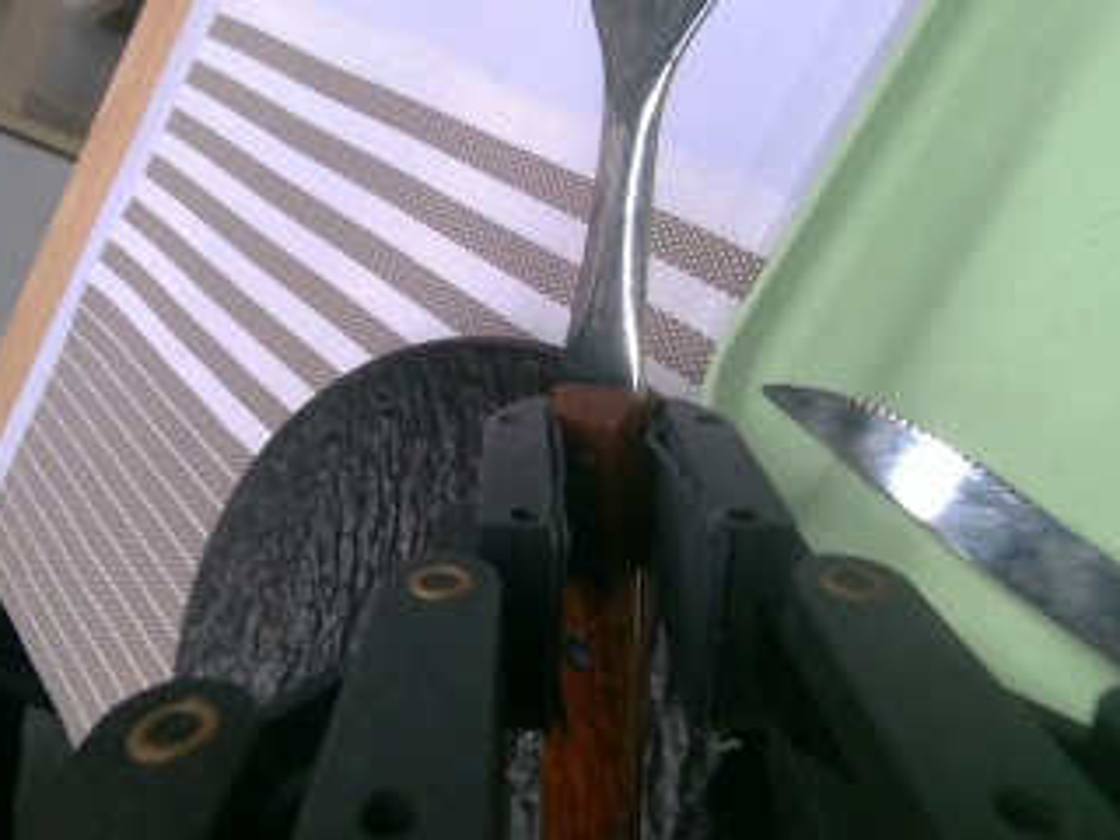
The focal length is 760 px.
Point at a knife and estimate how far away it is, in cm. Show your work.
Position in the image: (1111, 607)
Edge pixels: (990, 576), (1039, 508)
Size in the image = √((1039 − 990)² + (576 − 508)²) = 84 px
Actual size ≈ 1.5 cm
Depth = focal length × actual size / size in the image = 760 × 1.5 / 84 = 13.6 cm
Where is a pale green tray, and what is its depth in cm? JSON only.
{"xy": [1013, 288], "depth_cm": 14.7}
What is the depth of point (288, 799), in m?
0.060
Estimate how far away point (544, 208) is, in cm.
21.6
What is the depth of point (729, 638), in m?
0.077
